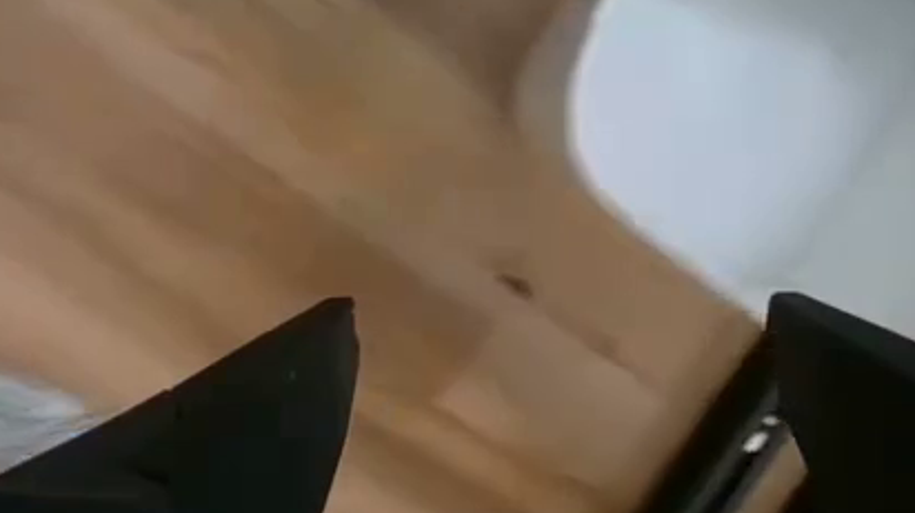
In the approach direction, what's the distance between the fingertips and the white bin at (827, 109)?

16.0 cm.

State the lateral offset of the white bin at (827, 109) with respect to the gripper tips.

Right 10.5 cm.

